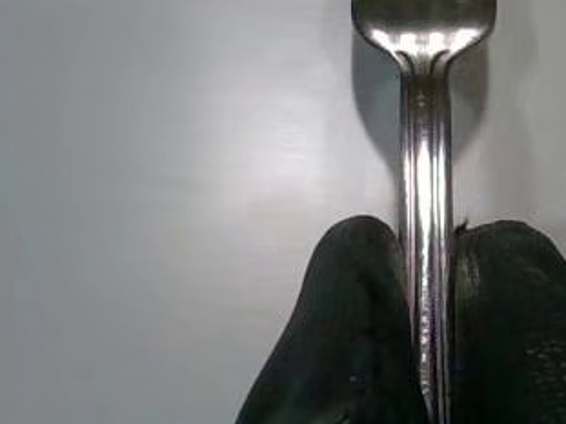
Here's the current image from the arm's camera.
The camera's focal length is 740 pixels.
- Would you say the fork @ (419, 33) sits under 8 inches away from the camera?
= Yes.
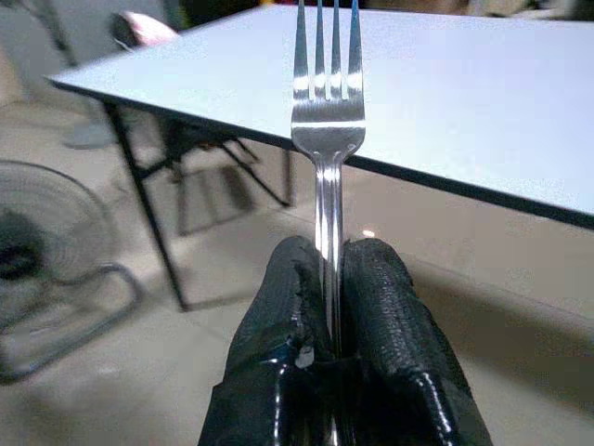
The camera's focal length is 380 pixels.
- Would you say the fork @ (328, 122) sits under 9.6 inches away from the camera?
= Yes.
